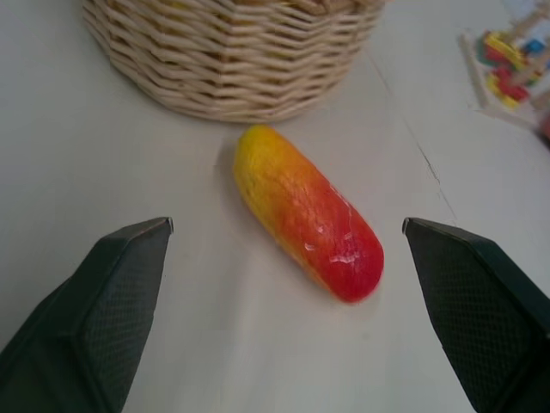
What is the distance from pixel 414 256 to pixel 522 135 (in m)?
0.448

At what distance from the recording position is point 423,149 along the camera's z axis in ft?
1.080

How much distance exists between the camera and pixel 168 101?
0.685ft

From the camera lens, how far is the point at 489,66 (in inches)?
17.60

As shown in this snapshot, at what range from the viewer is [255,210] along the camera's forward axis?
20.0 centimetres

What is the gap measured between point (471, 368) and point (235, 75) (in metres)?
0.172

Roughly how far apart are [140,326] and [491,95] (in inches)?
19.24

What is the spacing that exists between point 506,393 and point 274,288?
0.153 m

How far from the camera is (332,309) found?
0.215 m

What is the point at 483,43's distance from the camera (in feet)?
1.466

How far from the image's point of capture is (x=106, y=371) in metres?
0.062

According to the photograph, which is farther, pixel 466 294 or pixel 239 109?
pixel 239 109

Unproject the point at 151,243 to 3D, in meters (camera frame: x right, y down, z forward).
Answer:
(-0.030, 0.010, 0.085)

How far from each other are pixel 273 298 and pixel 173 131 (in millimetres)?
124

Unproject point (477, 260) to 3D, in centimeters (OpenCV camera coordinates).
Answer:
(4.3, 1.2, 7.0)

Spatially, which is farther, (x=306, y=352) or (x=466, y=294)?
(x=306, y=352)

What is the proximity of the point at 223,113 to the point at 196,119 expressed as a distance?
2.7cm

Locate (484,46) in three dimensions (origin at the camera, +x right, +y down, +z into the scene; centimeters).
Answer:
(28.3, -21.0, 44.6)

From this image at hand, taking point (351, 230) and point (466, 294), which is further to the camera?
point (351, 230)

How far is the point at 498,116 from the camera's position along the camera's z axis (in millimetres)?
423

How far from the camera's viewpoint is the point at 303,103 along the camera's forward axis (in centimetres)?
23.3
